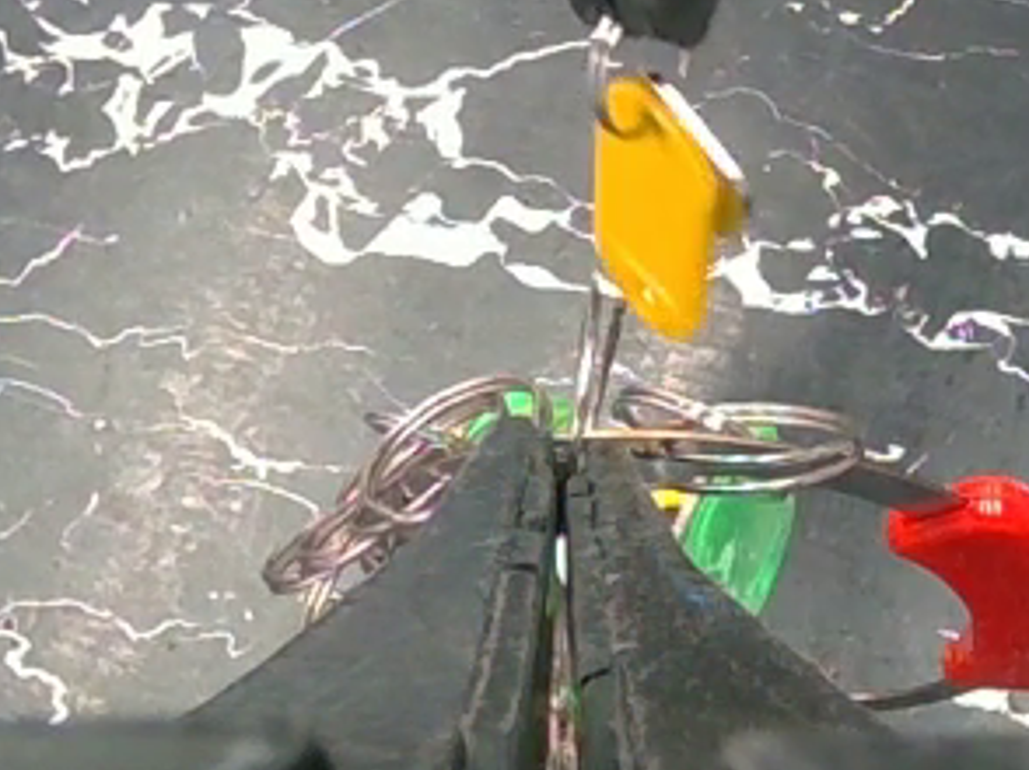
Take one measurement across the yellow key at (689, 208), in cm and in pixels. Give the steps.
Real size ≈ 2.0 cm
Edges: (596, 208), (743, 208)
Apparent size = 743 − 596 = 147 px
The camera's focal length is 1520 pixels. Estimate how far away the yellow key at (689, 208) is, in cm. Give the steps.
Distance from the camera = focal length × real size ÷ apparent size = 1520 × 2.0 ÷ 147 = 20.7 cm
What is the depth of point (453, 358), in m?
0.339
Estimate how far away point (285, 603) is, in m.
0.320
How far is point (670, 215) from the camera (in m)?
0.199
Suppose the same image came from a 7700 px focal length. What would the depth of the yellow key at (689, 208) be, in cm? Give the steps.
Distance from the camera = focal length × real size ÷ apparent size = 7700 × 2.0 ÷ 147 = 104.8 cm
